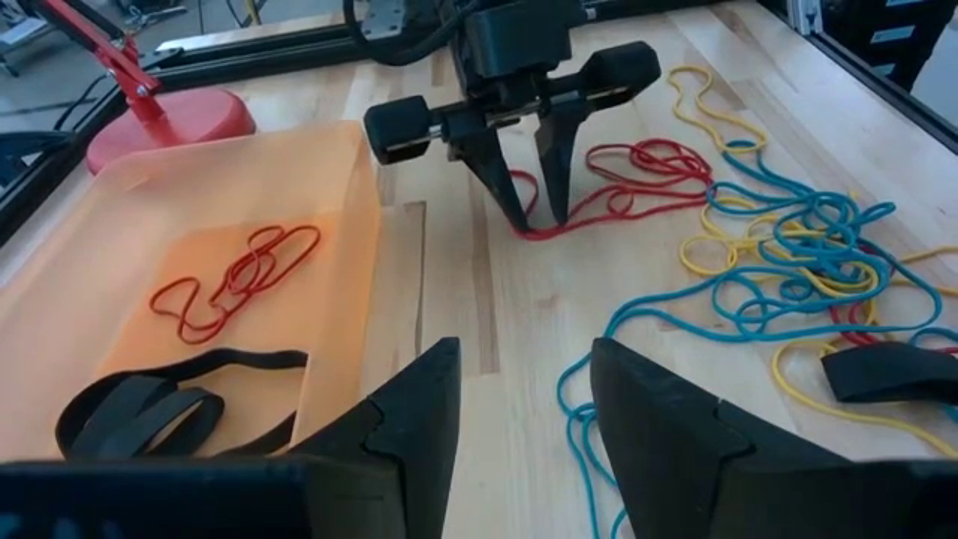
1. How much space is there between your fingertips and the orange bin near (157, 226), in cm?
It measures 36.7 cm.
